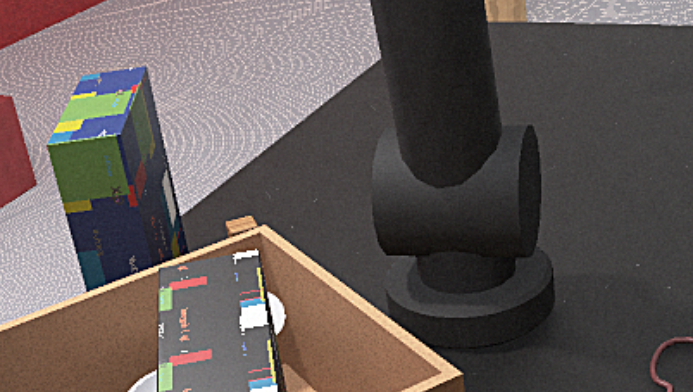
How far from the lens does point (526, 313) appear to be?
3.106 ft

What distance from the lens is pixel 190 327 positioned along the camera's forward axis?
0.49 meters

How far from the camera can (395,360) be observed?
0.77m

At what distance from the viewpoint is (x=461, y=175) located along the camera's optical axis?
2.971 ft

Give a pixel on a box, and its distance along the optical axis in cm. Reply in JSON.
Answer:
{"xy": [116, 178], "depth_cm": 93.9}

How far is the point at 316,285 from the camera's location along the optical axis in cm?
84.7

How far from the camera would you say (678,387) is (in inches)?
34.30

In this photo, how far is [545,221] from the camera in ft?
3.67

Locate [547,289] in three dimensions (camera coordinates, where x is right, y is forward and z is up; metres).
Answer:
(0.155, 0.962, -0.072)

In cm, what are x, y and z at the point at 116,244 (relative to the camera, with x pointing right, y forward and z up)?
(-18.2, 96.4, -3.8)

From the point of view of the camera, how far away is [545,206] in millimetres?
1147
